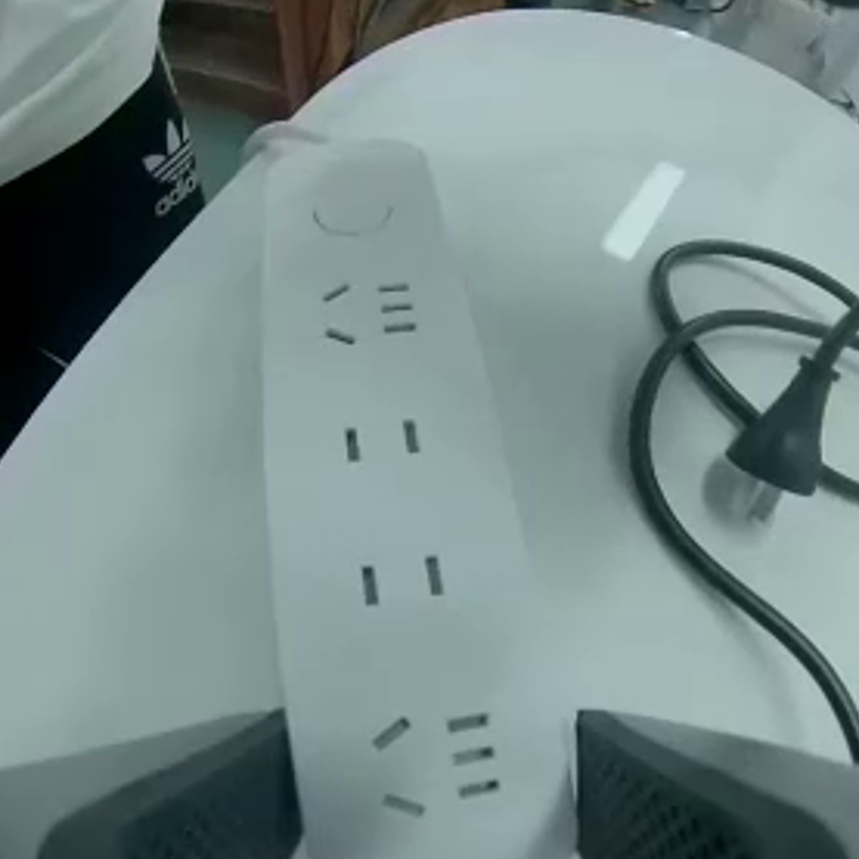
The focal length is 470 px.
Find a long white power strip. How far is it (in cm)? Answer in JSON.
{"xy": [429, 733], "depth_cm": 9.4}
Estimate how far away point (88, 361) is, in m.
0.134
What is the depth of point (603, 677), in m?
0.116
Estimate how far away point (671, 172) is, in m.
0.185
